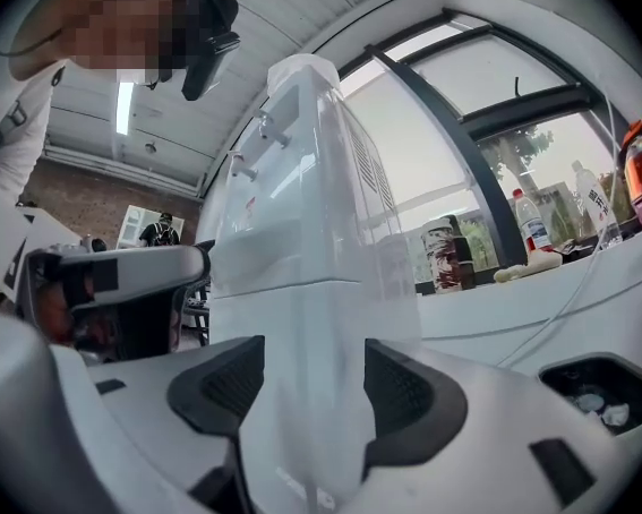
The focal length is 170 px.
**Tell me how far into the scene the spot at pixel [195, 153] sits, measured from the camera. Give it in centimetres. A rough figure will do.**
Its depth is about 224 cm.

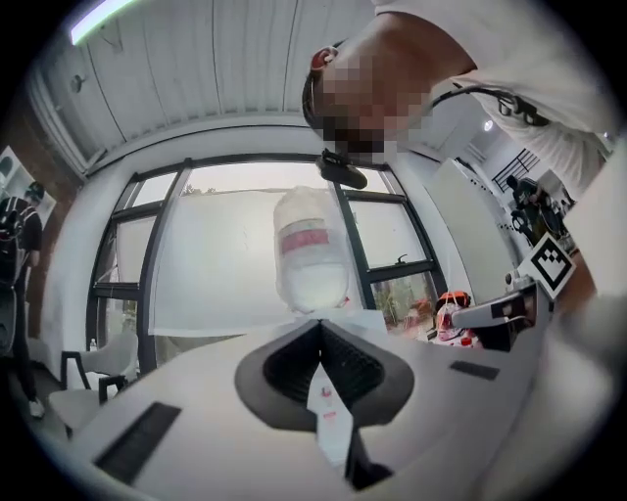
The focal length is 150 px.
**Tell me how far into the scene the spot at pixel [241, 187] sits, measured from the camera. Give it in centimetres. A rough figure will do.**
Its depth is about 132 cm.

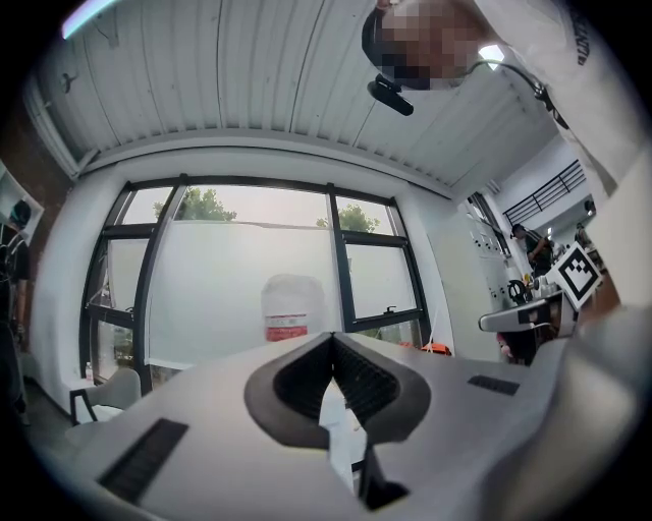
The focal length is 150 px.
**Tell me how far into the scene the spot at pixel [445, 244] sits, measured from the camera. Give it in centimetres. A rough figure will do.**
Its depth is about 126 cm.

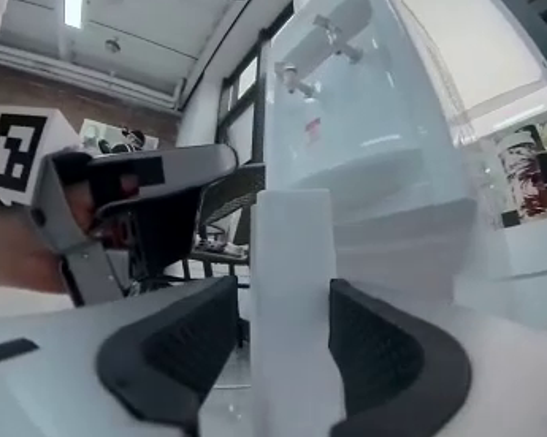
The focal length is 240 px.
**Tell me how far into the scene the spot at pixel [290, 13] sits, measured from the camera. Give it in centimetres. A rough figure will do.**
Its depth is about 168 cm.

